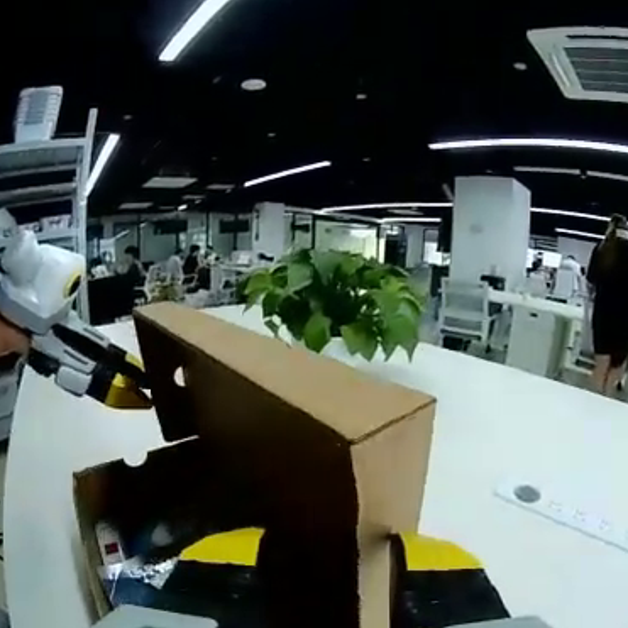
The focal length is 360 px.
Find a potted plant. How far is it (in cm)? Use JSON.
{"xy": [322, 293], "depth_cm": 62.7}
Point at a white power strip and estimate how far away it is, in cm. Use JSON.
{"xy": [522, 495], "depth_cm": 41.9}
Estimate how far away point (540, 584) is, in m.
0.269
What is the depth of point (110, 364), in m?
0.307
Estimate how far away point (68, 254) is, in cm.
24.4
